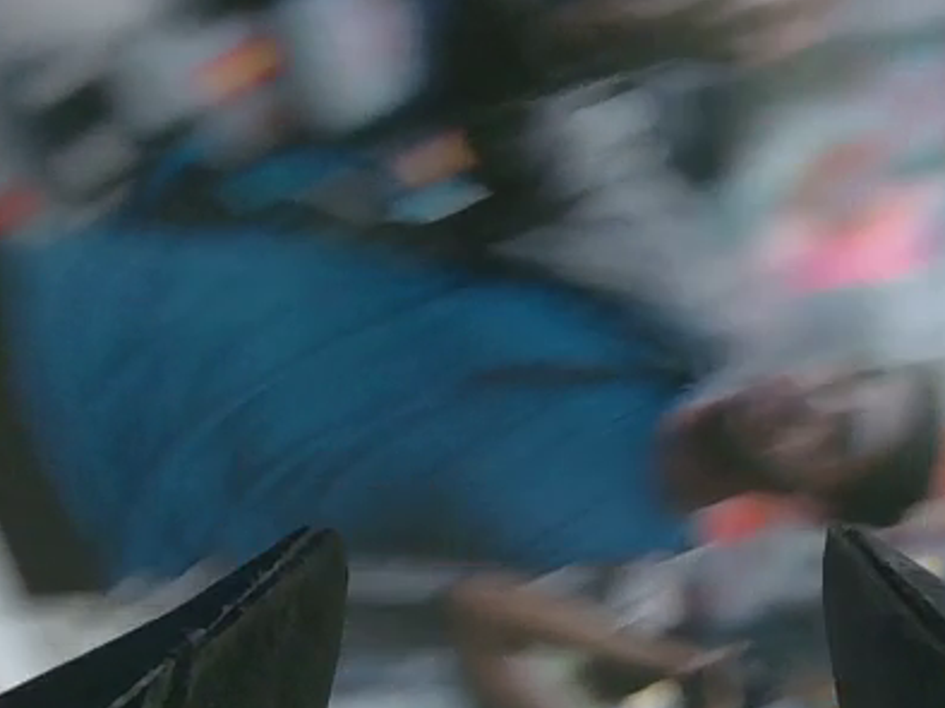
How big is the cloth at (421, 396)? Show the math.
True span ≈ 14.1 cm
Opposite edges: (20, 403), (682, 392)
Span in the image = √((682 − 20)² + (403 − 392)²) = 662 px
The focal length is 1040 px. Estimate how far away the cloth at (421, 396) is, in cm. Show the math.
Depth = focal length × true span ÷ span in the image = 1040 × 14.1 ÷ 662 = 22.2 cm
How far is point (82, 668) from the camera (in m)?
0.089
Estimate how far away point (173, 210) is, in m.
0.203
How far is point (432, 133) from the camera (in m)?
0.194
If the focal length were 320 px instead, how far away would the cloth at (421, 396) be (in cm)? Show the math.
Depth = focal length × true span ÷ span in the image = 320 × 14.1 ÷ 662 = 6.8 cm
